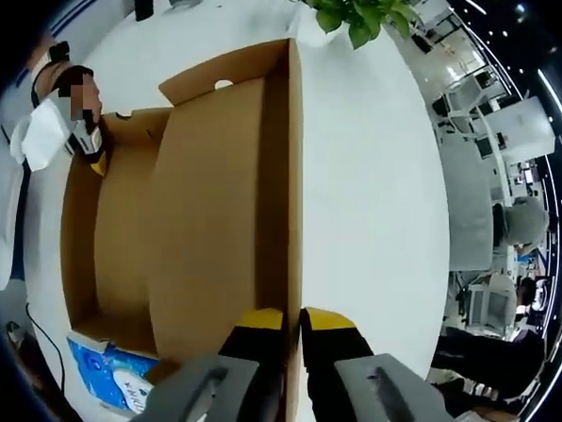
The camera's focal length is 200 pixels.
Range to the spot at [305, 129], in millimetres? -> 346 millimetres
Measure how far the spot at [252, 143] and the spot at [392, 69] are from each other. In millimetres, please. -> 751 millimetres
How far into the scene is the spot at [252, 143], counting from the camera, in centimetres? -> 16.1 centimetres
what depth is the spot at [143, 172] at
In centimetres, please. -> 24.3 centimetres
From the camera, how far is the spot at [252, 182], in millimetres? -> 155 millimetres
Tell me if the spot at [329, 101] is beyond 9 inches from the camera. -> yes
